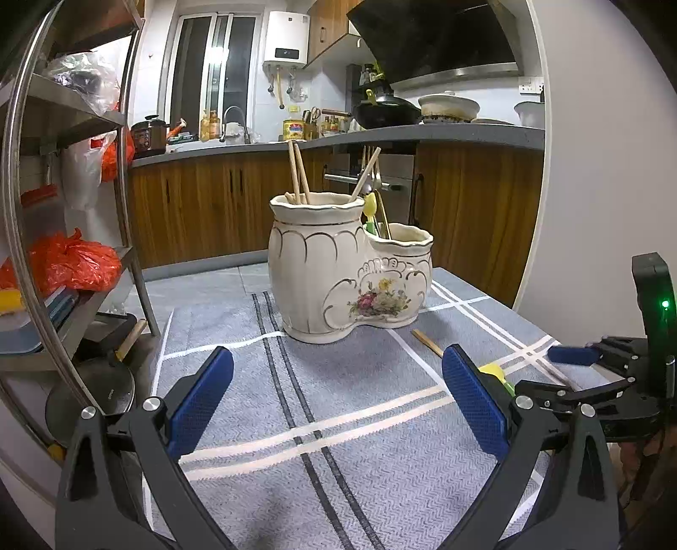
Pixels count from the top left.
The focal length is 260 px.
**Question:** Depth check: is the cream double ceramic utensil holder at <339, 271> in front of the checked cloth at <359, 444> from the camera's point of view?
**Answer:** nope

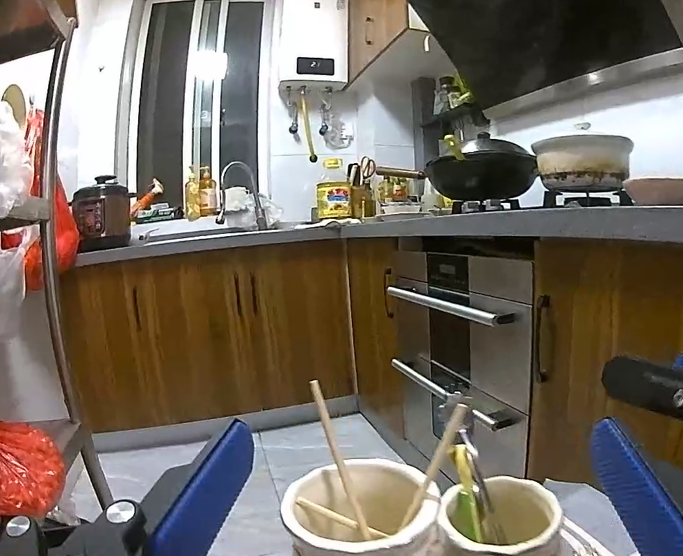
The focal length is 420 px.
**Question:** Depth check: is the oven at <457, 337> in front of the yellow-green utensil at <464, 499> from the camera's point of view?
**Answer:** nope

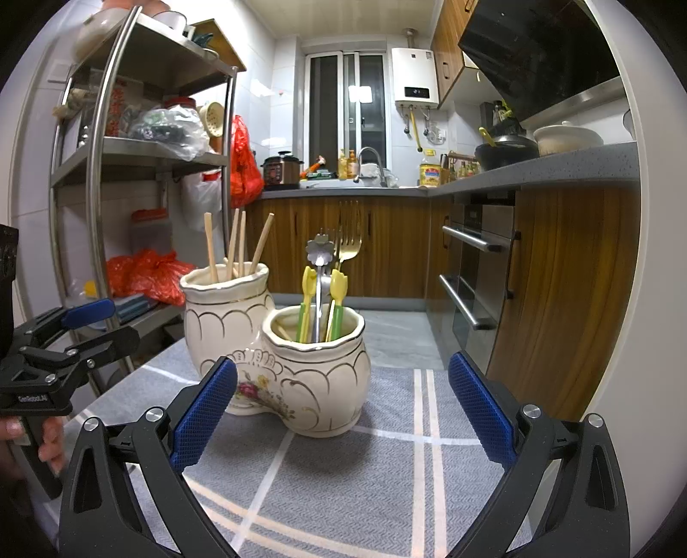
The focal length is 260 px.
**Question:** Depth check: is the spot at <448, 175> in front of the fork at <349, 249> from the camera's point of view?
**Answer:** nope

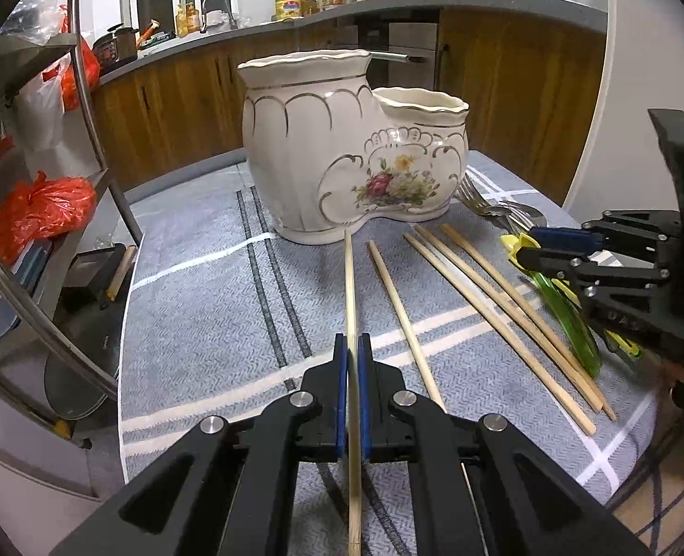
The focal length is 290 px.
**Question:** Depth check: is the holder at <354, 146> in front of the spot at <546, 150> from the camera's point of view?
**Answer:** yep

